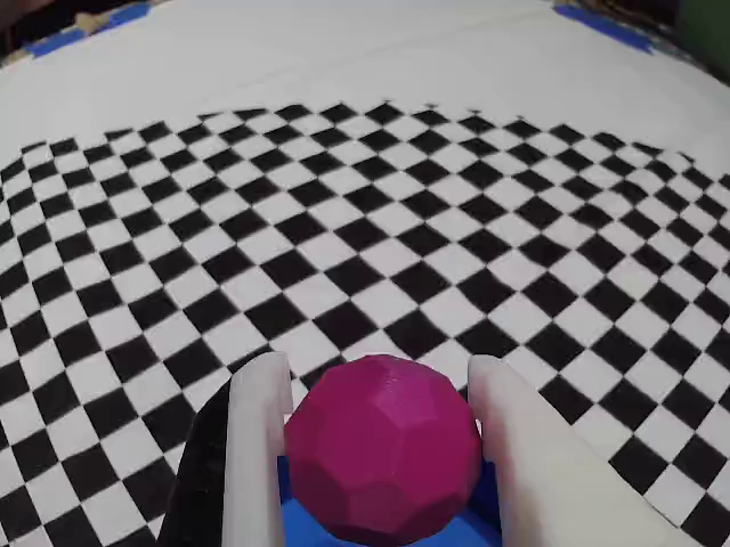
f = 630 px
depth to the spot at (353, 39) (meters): 0.455
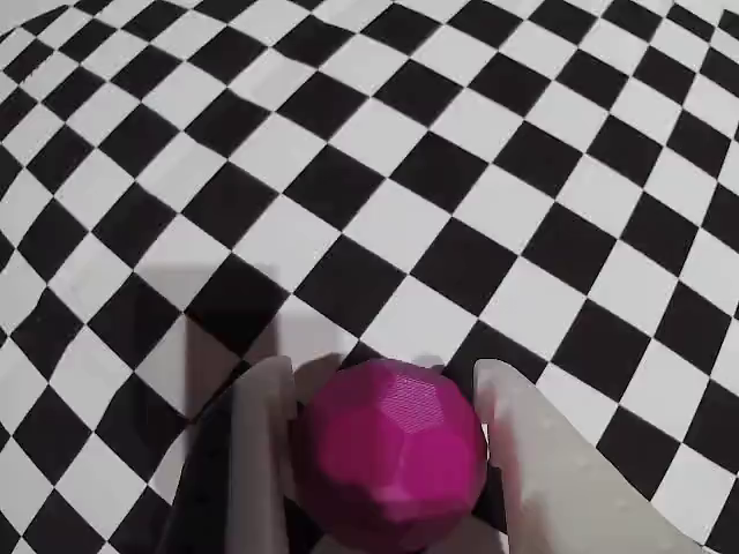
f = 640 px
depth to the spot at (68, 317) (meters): 0.146
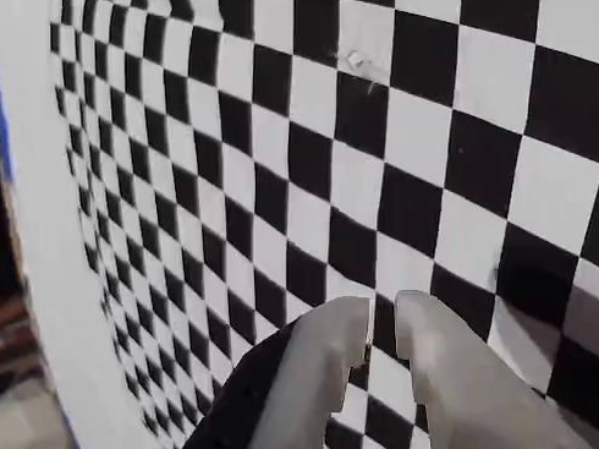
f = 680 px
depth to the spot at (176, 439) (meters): 0.388
